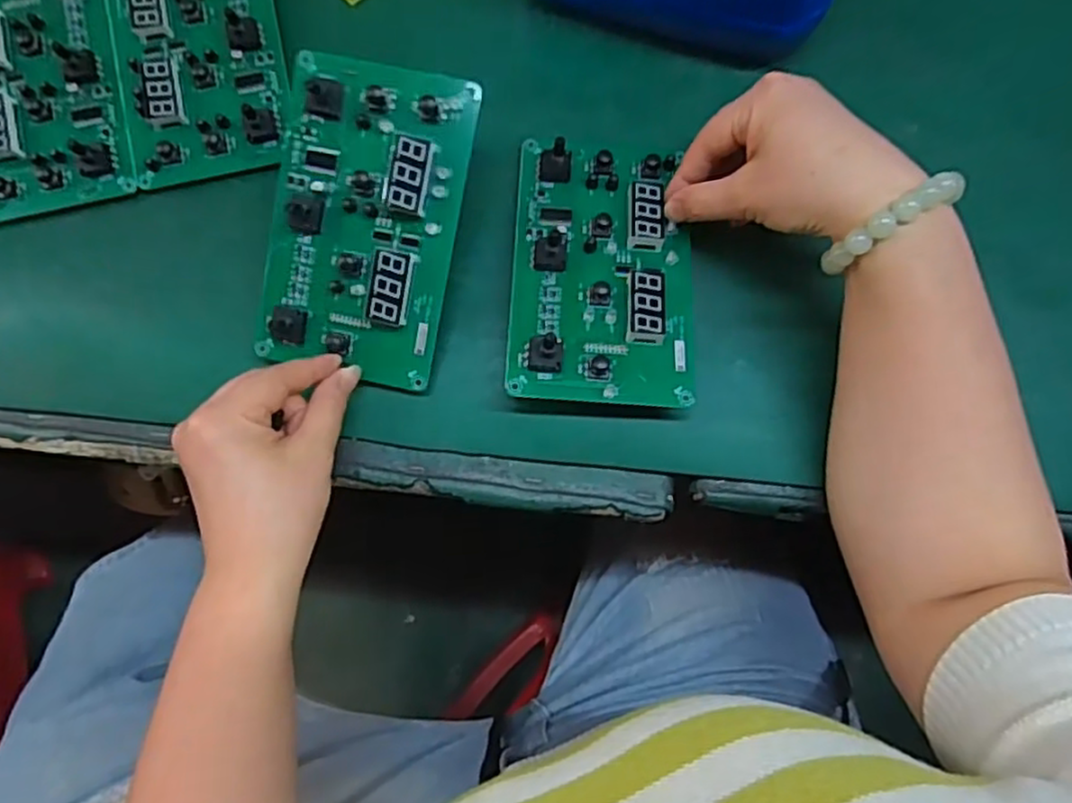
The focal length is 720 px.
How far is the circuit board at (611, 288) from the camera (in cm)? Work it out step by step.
Edges: (599, 147), (599, 403)
Actual size ≈ 14.5 cm
Size in pixels = 403 − 147 = 256 px
Depth = focal length × actual size / size in pixels = 720 × 14.5 / 256 = 40.8 cm
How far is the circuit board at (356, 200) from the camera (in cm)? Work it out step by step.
Edges: (426, 72), (368, 382)
Actual size ≈ 17.3 cm
Size in pixels = √((426 − 368)² + (382 − 72)²) = 315 px
Depth = focal length × actual size / size in pixels = 720 × 17.3 / 315 = 39.5 cm
